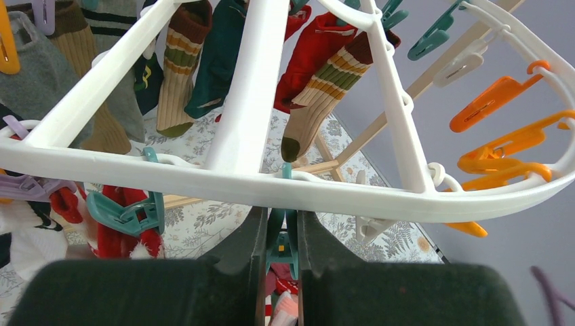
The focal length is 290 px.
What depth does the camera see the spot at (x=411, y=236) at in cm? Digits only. 78.7
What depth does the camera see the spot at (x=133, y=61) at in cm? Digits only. 16.8
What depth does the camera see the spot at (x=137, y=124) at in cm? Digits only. 51.4
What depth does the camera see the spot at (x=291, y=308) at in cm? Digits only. 41.1
